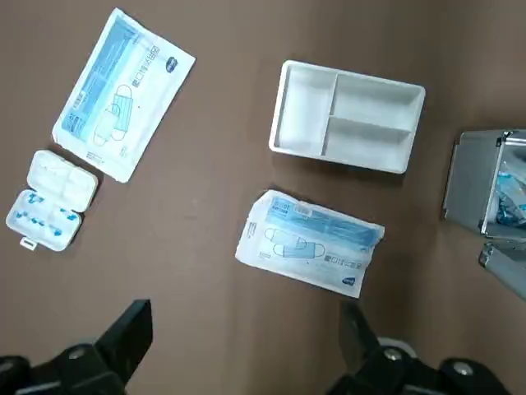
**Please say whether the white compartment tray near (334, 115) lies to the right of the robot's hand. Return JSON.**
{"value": true}

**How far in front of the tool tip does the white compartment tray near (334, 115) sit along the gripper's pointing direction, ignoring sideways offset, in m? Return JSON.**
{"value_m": 0.404}

